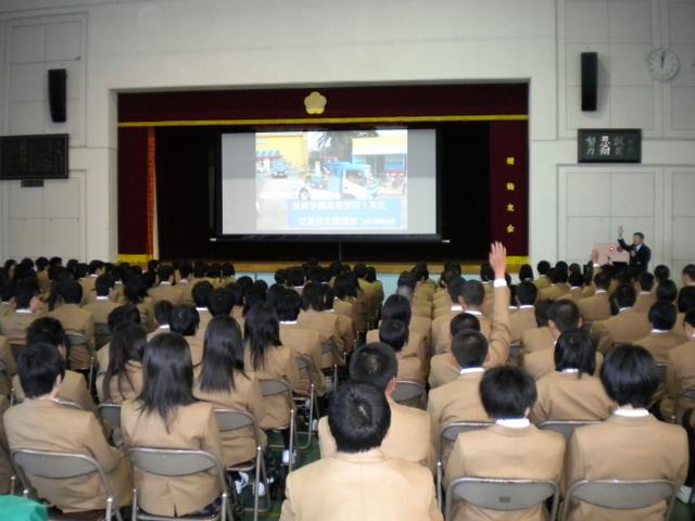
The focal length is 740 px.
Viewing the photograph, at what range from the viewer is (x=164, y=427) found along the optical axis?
9.44 feet

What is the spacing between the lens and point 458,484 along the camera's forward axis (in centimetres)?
249

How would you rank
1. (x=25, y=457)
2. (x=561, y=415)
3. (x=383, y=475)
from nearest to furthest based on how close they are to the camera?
(x=383, y=475), (x=25, y=457), (x=561, y=415)

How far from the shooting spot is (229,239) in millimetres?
12492

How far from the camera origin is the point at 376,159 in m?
11.9

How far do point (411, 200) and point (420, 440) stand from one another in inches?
365

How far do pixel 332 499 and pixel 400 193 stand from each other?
33.6 ft

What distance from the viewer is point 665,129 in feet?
35.0

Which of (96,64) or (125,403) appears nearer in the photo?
(125,403)

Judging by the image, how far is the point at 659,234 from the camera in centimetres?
1077

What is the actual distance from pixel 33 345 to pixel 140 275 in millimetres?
4133

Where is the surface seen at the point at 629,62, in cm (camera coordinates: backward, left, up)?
(-1069, -405, 285)

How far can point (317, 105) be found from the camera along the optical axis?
1145cm

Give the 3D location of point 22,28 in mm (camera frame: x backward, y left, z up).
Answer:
(-12039, 5272, 3758)

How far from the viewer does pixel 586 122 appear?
35.2 feet

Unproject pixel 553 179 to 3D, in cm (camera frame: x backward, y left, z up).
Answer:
(-1086, -301, 118)

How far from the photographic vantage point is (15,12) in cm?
1204

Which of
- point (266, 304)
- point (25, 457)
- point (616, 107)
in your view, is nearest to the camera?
point (25, 457)

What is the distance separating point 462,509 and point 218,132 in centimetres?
1049

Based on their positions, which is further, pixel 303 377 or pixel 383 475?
pixel 303 377

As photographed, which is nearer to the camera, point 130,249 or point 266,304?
point 266,304

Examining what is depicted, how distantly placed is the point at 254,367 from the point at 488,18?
27.2 ft

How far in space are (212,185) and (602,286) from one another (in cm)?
859
